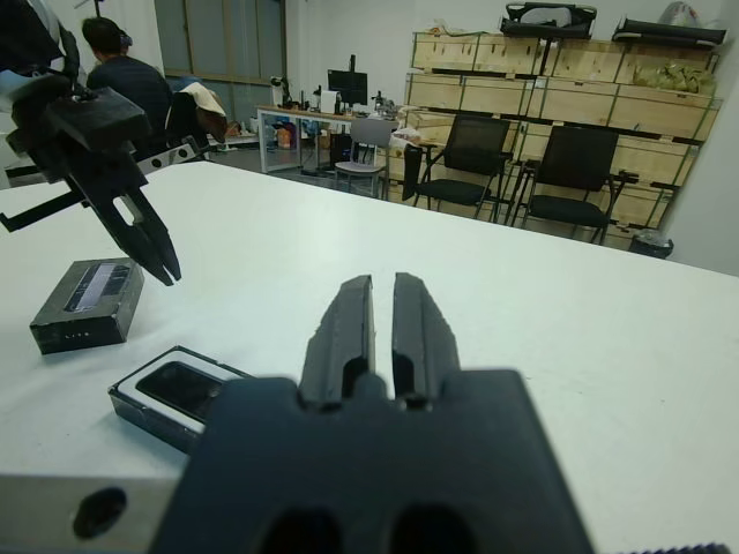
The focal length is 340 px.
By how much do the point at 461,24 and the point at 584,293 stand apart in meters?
3.686

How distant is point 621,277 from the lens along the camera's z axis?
0.471 m

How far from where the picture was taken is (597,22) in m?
2.587

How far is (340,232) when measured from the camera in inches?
20.95

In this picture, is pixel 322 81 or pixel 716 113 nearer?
pixel 716 113

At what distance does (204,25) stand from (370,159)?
2.774 metres

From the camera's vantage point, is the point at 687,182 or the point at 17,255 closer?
the point at 17,255

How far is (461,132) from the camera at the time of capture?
2.869 m

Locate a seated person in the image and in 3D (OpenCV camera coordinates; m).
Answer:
[126, 79], at (-1.489, -1.270, 1.962)

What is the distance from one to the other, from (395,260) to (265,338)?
0.727 ft

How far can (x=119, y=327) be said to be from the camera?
261mm

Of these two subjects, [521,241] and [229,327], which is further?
[521,241]

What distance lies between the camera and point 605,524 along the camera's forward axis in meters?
0.179

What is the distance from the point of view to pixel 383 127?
317.0cm

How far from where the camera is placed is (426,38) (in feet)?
10.542

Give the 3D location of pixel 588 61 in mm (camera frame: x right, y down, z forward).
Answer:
(1599, -1812, 2608)

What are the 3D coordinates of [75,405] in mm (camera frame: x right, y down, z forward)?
(-192, 69, 211)

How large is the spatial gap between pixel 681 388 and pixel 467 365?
180 mm
